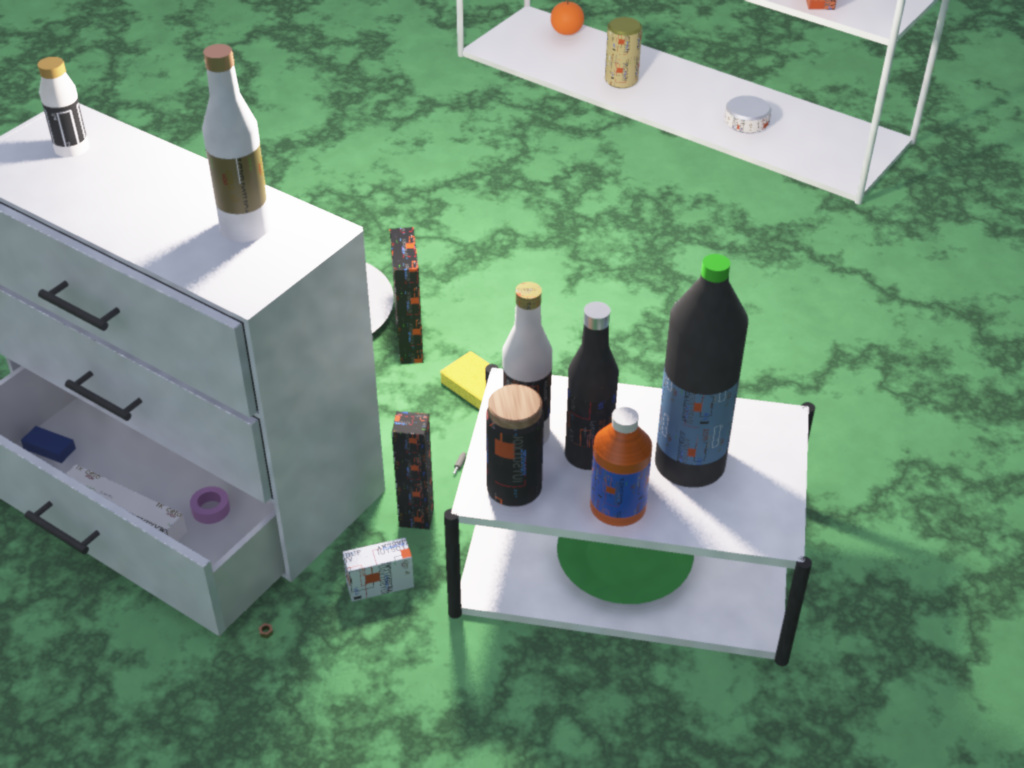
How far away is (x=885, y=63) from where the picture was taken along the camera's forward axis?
7.356 ft

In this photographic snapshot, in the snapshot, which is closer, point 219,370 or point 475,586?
point 219,370

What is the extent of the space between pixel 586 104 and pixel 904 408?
953 mm

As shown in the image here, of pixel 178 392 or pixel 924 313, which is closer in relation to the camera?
pixel 178 392

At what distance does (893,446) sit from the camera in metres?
1.991

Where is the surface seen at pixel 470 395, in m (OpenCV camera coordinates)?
(-0.061, 0.017, 2.032)

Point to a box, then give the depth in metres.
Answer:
[378, 569], 1.754 metres

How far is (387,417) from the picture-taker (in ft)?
6.663

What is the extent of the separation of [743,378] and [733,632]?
19.36 inches

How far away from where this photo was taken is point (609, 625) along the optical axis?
173.8 centimetres

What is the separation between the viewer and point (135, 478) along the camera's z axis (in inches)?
75.78

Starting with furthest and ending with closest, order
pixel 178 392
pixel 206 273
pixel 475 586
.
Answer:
pixel 475 586 → pixel 178 392 → pixel 206 273

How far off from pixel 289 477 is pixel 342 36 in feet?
4.697

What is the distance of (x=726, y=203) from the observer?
242.9 centimetres

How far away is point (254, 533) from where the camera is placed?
170.9cm

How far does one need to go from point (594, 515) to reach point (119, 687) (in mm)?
618

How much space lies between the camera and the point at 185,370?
161.9cm

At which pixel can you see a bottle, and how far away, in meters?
(590, 387), 1.598 meters

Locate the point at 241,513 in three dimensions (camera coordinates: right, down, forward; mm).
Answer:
(-369, 177, 1878)
